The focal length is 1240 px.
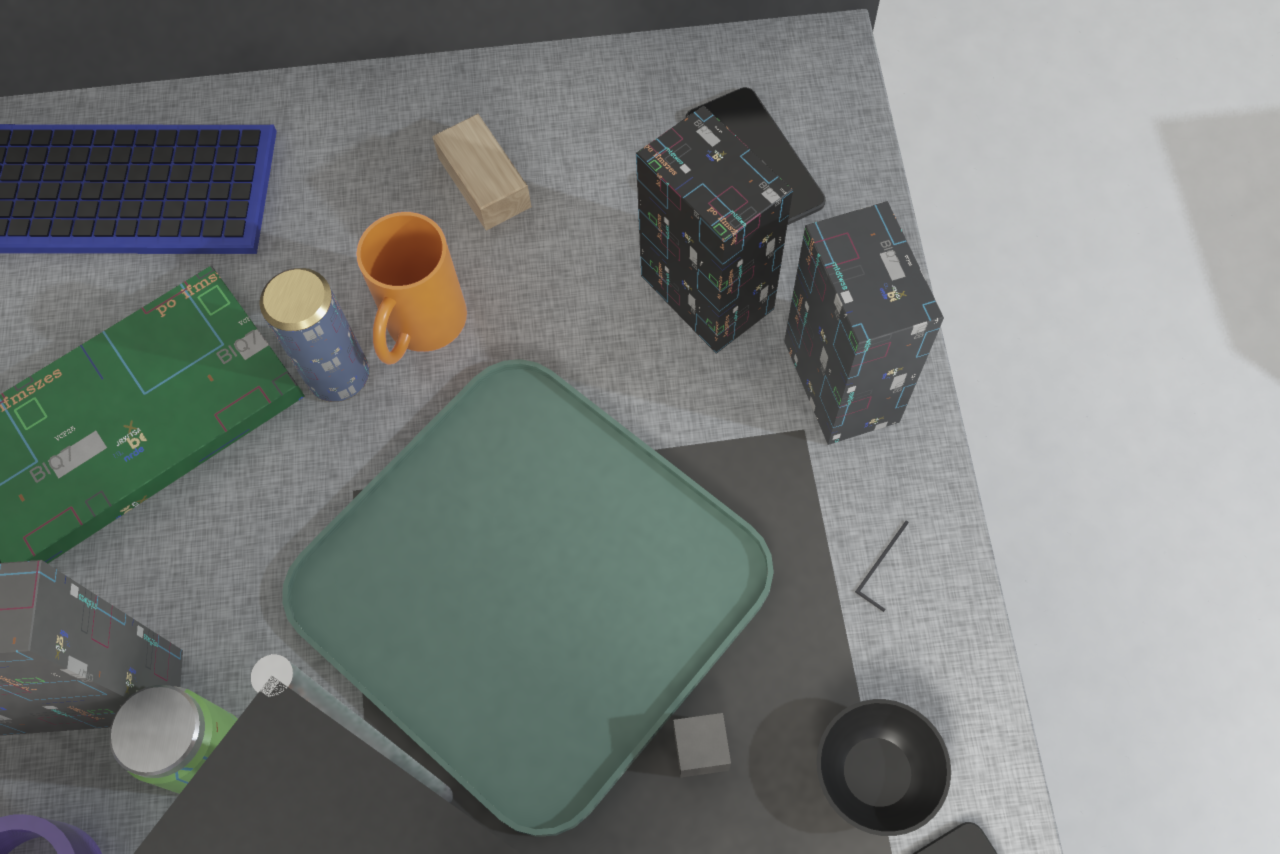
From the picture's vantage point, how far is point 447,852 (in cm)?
48.9

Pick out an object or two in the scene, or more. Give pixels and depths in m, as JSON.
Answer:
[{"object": "can", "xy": [315, 333], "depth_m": 0.919}, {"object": "bowl", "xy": [883, 767], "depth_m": 0.896}]

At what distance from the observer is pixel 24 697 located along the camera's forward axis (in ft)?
2.678

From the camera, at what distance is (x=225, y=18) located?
109.8 centimetres

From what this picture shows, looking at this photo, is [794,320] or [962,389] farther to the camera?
[962,389]

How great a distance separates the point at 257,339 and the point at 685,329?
355mm

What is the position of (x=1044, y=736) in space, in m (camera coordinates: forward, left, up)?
(1.594, -0.519, -0.397)

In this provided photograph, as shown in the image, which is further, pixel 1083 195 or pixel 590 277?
pixel 1083 195

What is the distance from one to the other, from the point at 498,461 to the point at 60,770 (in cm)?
39.4

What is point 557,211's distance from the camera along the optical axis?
109.5cm

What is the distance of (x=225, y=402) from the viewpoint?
1.003m

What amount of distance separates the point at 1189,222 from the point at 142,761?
1.672 metres

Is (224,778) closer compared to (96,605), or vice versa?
(224,778)

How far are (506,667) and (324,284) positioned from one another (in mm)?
315

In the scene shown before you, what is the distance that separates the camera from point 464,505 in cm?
98.4

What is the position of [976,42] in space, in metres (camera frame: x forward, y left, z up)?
(2.036, -0.551, 0.630)

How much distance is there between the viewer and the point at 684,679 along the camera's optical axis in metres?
0.926

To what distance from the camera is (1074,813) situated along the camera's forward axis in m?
1.556
